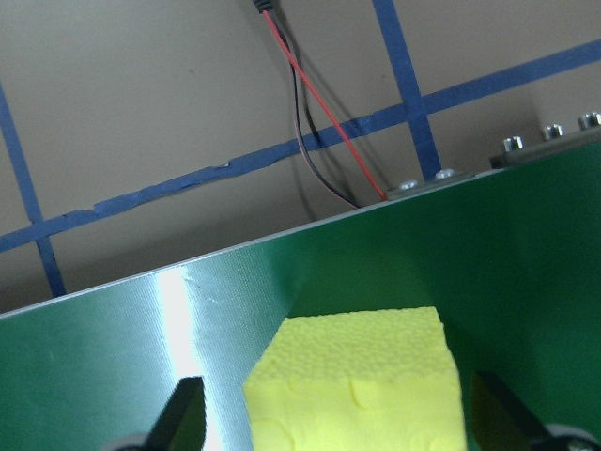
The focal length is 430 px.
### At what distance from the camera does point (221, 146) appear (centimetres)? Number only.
23.8

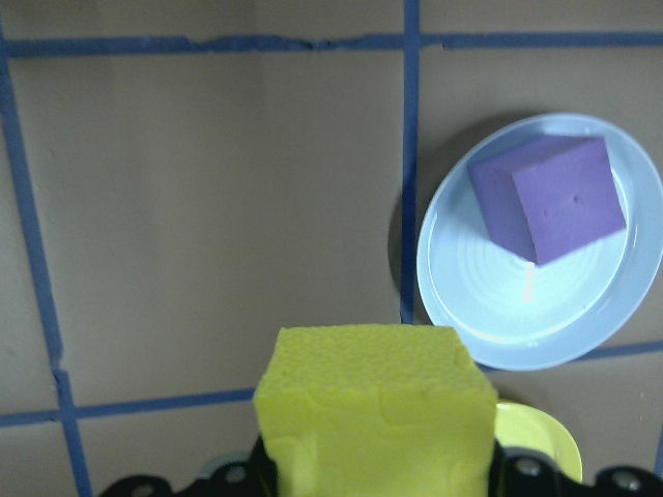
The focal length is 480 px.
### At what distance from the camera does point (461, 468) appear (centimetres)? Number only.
11.4

